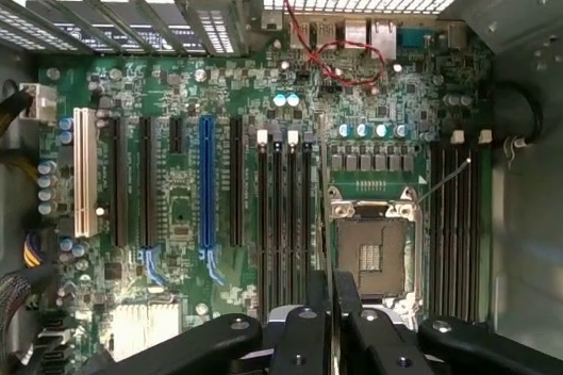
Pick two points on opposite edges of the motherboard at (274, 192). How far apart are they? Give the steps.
Actual size ≈ 27.5 cm
Edges: (41, 212), (431, 179)
Apparent size = √((431 - 41)² + (212 - 179)²) = 391 px
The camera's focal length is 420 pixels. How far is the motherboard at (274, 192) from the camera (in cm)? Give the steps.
Distance from the camera = focal length × actual size / apparent size = 420 × 27.5 / 391 = 29.5 cm
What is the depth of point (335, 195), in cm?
30.4
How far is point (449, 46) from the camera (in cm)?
28.6
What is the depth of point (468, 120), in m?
0.309
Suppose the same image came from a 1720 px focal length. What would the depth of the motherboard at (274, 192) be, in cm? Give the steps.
Distance from the camera = focal length × actual size / apparent size = 1720 × 27.5 / 391 = 121.0 cm
